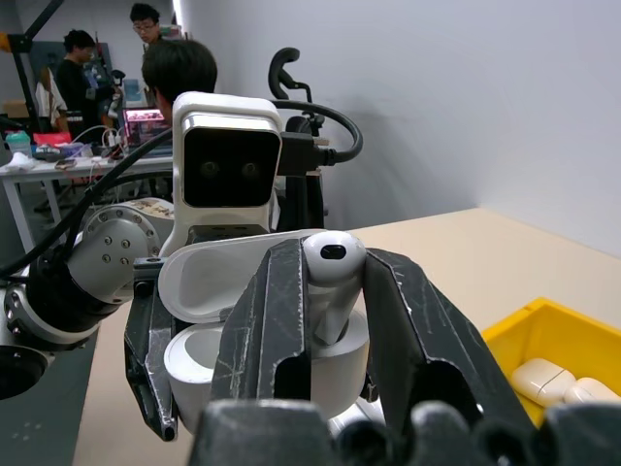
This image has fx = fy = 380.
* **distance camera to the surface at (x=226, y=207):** 16.5 cm.
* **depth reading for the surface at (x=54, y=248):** 24.8 cm.
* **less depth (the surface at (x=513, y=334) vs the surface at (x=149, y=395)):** The surface at (x=149, y=395).
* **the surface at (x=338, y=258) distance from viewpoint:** 9.2 cm.
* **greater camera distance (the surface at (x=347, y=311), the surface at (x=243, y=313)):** The surface at (x=347, y=311).
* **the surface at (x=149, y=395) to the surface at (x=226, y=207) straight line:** 8.1 cm.
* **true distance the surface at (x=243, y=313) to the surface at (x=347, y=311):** 4.2 cm.
